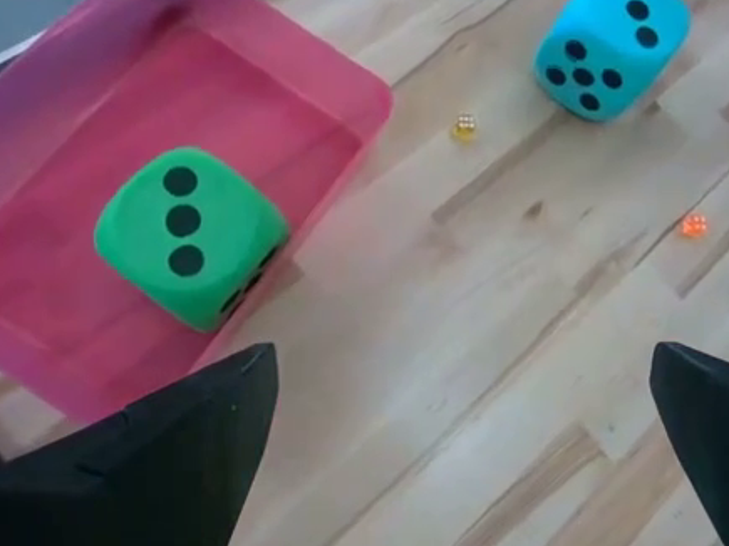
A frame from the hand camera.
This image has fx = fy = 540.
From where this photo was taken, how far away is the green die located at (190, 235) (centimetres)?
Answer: about 29.2 cm
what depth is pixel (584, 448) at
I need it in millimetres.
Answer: about 365 mm
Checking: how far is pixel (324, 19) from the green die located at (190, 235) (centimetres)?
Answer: about 22.7 cm
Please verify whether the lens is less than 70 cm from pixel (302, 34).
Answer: yes
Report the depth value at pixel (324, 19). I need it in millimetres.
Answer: about 421 mm
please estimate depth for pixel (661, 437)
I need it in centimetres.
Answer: about 37.1 cm
